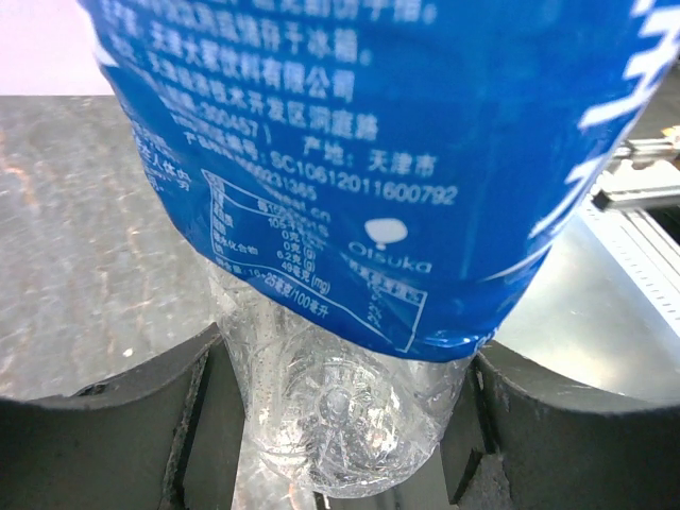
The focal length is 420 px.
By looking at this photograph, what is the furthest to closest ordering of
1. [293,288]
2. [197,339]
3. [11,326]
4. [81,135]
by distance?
1. [81,135]
2. [11,326]
3. [197,339]
4. [293,288]

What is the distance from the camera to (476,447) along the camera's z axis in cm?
9.0

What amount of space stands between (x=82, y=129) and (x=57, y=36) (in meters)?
0.150

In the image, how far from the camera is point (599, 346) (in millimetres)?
480

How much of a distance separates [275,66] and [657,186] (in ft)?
2.645

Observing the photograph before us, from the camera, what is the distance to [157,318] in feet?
1.395

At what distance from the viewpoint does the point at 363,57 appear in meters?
0.045

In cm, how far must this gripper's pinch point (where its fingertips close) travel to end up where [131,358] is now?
32.8

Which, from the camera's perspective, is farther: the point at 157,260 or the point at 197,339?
the point at 157,260

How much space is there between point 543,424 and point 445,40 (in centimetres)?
5.3

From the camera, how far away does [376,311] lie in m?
0.069

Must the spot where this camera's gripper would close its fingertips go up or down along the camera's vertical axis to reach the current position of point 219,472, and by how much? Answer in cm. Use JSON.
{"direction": "down", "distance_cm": 3.4}

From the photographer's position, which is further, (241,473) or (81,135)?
(81,135)

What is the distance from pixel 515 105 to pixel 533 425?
0.154ft

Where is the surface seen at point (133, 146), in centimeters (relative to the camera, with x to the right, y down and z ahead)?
(-30.2, -15.7, 58.7)

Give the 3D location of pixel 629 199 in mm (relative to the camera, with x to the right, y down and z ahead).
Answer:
(436, -89, 634)

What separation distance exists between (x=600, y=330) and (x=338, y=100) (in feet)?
1.814

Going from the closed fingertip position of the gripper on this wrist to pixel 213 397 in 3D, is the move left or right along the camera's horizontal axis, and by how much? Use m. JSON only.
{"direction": "left", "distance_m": 0.029}

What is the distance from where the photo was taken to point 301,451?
107mm

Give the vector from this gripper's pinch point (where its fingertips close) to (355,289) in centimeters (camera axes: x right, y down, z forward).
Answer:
(0.3, -1.3, -8.2)

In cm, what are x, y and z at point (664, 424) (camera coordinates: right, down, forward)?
(3.2, 1.7, 4.2)

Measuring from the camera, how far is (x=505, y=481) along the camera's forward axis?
7.5 cm

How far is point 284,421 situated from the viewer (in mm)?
106

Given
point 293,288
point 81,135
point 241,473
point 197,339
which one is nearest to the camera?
point 293,288

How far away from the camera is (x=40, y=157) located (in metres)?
0.546

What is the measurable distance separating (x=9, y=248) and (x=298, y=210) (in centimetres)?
53.4
